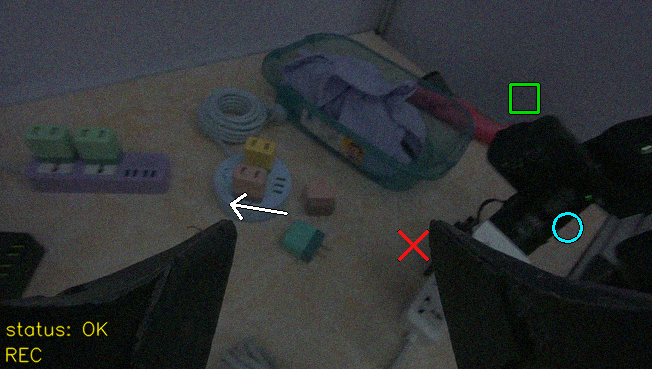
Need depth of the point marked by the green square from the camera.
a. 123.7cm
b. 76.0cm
b
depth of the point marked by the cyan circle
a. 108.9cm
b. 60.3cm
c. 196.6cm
b
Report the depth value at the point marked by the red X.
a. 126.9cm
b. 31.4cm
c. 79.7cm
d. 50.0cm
d
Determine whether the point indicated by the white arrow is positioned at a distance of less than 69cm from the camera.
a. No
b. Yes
b
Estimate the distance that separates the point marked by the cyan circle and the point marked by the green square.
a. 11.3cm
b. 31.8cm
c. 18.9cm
b
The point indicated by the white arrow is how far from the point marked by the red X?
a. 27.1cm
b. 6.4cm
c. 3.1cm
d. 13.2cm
a
